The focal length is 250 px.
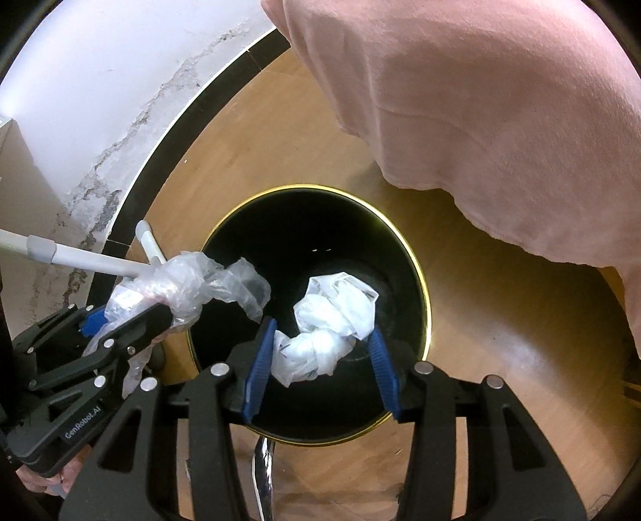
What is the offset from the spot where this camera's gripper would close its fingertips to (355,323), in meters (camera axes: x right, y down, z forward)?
(0.013, -0.011, -0.028)

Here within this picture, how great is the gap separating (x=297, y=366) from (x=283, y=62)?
34.98 inches

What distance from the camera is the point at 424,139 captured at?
165 mm

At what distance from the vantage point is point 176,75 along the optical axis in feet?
1.508

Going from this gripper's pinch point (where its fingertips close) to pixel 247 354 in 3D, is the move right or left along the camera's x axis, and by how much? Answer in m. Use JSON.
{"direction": "left", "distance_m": 0.030}

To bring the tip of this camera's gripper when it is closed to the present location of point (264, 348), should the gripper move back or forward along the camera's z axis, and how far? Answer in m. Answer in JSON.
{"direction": "back", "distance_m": 0.035}

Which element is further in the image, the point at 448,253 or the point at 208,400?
the point at 448,253

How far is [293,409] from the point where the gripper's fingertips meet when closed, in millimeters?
174

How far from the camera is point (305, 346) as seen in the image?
0.346ft

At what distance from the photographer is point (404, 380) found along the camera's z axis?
73mm

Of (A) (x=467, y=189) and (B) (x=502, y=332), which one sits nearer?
(A) (x=467, y=189)

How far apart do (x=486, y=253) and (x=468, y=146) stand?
0.311 meters

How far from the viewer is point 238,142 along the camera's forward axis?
586mm

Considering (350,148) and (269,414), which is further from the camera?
(350,148)

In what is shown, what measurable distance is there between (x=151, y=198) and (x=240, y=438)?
2.521 feet

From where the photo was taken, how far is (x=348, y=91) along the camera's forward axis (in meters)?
0.211

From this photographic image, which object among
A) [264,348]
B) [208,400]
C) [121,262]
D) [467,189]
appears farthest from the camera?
[121,262]

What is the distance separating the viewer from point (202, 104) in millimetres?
590

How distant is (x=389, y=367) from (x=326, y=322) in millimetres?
35

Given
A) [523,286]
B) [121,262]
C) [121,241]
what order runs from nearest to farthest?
[523,286] < [121,262] < [121,241]

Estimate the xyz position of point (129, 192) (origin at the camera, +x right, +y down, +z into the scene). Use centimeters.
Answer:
(-61.5, -22.4, 58.4)

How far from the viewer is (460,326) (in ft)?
1.207

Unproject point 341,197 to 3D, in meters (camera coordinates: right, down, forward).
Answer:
(0.017, -0.055, 0.203)

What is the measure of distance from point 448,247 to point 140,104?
33.33 inches

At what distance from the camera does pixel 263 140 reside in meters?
0.559

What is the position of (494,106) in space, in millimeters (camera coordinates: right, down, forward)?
(96, -87, 91)

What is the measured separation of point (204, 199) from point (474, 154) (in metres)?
0.618
